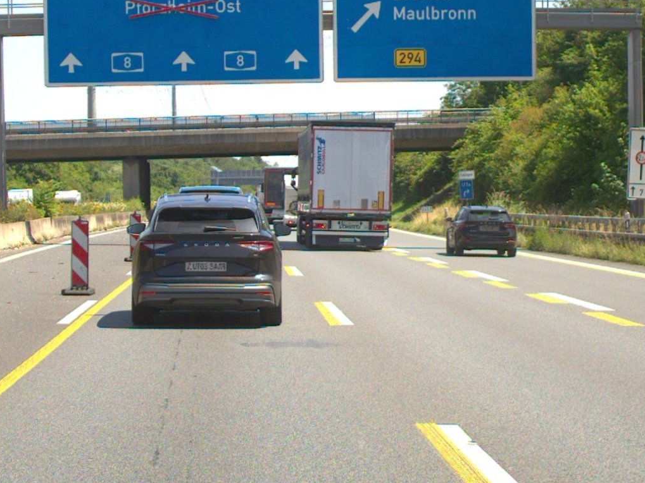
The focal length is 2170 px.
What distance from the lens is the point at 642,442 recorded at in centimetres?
1392

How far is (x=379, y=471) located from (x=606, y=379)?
7.13m

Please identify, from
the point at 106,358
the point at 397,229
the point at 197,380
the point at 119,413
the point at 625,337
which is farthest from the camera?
the point at 397,229

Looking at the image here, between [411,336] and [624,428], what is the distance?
9651mm

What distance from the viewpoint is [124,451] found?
13171 millimetres

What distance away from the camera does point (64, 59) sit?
71.6m

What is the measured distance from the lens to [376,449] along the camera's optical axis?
526 inches

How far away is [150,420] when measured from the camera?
49.0 ft

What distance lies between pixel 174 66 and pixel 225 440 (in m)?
59.1

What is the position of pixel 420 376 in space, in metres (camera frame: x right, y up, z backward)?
(0.85, -1.17, -18.88)

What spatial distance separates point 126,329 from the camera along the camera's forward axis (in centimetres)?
2511

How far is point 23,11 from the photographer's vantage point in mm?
72176

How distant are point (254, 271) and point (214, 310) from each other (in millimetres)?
865

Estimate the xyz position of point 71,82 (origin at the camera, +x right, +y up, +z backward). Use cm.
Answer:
(-835, 526, -7212)

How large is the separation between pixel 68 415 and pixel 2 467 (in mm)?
3043

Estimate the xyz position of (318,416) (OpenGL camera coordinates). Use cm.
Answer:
(-3, -124, -1537)

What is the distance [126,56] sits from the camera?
7215cm

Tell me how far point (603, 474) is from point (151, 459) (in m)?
2.62

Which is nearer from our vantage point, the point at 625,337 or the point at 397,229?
the point at 625,337

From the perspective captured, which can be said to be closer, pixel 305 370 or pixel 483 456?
pixel 483 456

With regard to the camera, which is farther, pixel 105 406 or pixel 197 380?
pixel 197 380

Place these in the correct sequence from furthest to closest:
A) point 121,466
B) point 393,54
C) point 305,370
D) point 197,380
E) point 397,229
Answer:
point 393,54
point 397,229
point 305,370
point 197,380
point 121,466

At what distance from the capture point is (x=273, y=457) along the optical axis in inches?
509
